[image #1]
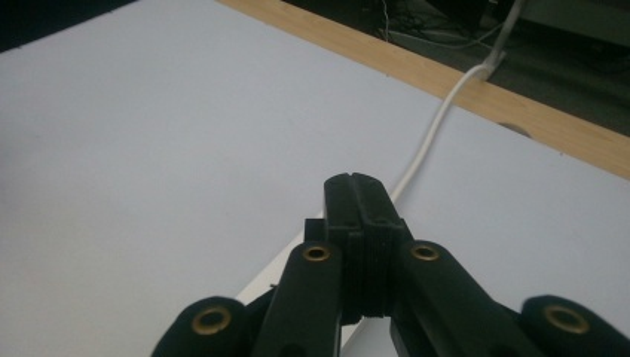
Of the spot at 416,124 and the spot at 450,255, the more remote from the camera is the spot at 416,124.
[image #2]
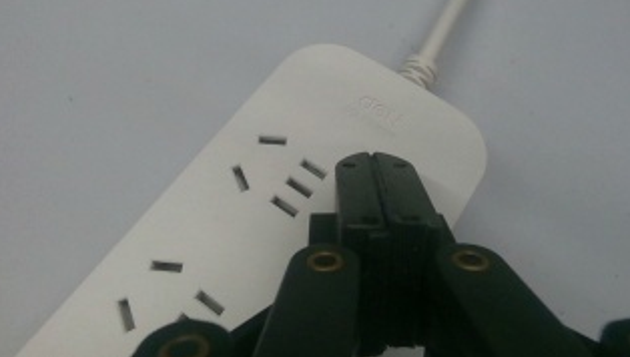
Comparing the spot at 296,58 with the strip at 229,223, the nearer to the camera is the strip at 229,223.
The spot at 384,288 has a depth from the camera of 8 centimeters.
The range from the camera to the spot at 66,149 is 16 centimeters.
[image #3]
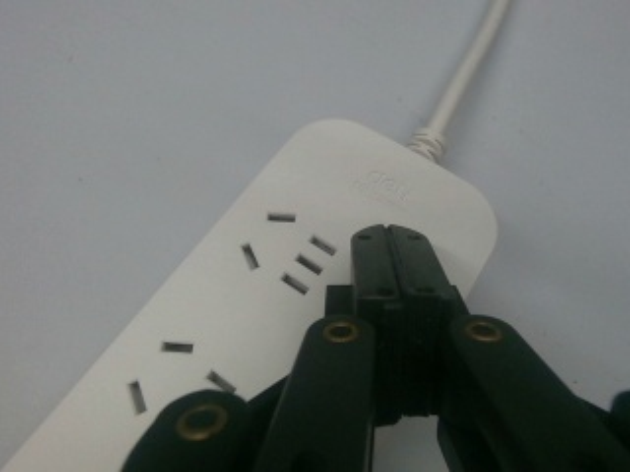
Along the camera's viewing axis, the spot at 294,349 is 11 centimeters out.
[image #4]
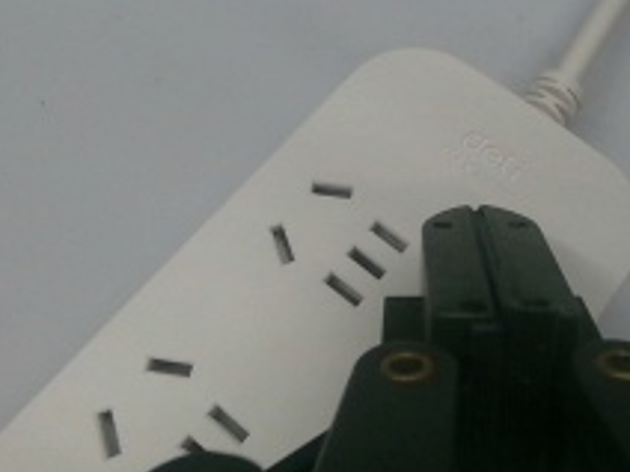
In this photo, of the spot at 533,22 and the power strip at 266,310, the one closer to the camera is the power strip at 266,310.
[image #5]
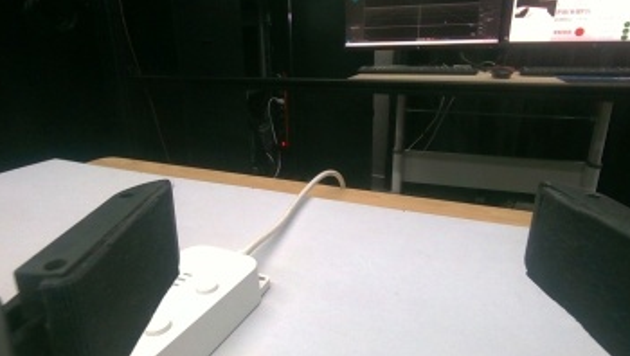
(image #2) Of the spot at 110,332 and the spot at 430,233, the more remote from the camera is the spot at 110,332.
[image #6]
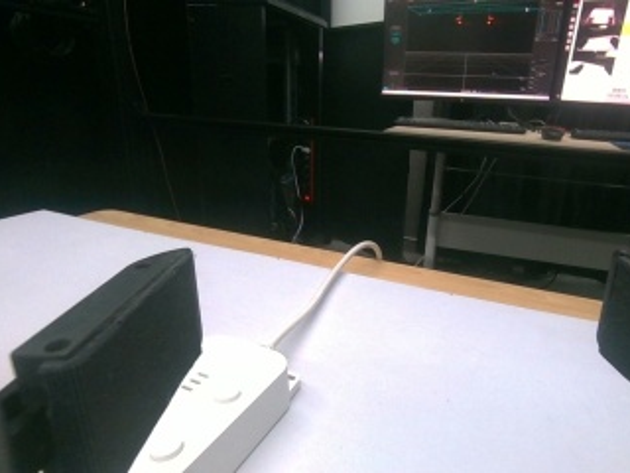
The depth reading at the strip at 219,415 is 23 centimeters.
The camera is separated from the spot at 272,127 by 122 centimeters.
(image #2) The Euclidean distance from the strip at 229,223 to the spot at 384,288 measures 5 centimeters.
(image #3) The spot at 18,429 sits 13 centimeters from the camera.
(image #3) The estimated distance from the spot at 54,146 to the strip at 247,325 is 12 centimeters.
